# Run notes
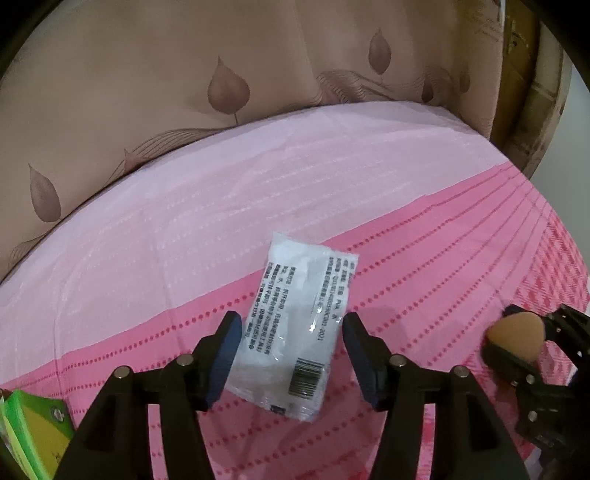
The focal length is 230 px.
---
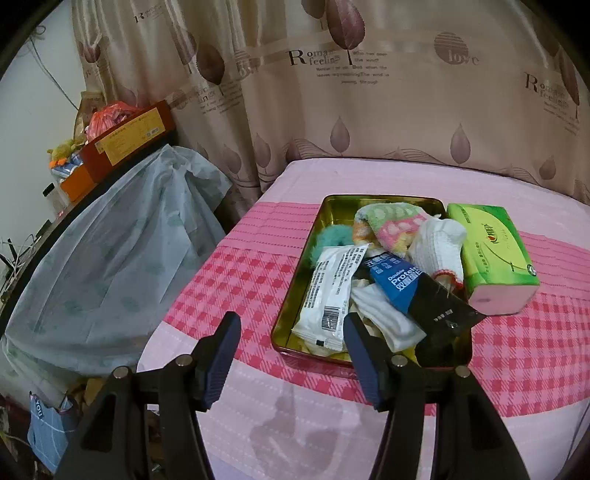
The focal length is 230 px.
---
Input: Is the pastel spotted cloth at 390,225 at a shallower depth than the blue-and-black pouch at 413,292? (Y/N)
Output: N.
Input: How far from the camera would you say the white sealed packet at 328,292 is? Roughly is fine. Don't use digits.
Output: Two hundred nine millimetres.
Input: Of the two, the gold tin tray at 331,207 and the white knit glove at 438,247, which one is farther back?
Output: The gold tin tray.
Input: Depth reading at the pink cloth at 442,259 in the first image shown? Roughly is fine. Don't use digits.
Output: One hundred fifty-three millimetres.
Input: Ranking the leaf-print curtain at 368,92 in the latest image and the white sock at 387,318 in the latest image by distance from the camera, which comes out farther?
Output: The leaf-print curtain.
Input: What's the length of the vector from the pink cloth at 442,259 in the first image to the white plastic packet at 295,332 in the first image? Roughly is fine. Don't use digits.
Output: One hundred thirty-one millimetres.
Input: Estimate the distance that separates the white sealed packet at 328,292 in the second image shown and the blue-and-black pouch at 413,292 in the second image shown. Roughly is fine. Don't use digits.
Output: Seventy-nine millimetres.
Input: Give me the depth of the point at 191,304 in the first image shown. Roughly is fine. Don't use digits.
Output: One hundred forty-one millimetres.
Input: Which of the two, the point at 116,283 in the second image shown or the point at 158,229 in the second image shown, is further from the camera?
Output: The point at 158,229 in the second image shown.
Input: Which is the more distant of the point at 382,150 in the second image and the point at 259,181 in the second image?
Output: The point at 259,181 in the second image.
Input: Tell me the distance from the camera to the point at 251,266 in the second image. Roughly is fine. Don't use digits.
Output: Three hundred thirty-one millimetres.
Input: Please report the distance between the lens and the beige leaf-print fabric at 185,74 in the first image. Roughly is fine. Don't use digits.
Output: One hundred sixty-nine millimetres.
